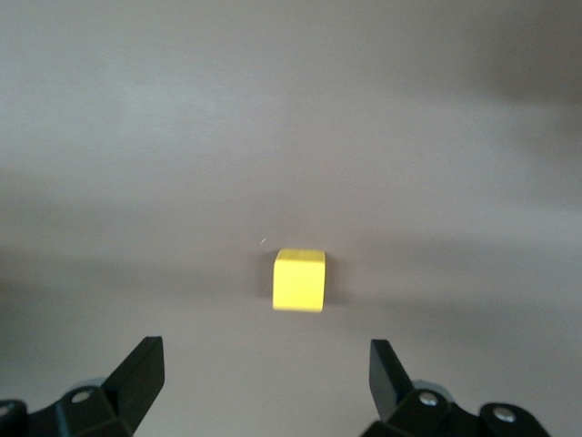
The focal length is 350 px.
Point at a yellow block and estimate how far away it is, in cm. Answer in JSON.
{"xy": [300, 269], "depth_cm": 34.0}
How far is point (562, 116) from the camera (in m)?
0.34
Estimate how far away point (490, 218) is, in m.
0.36
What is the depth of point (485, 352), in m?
0.38
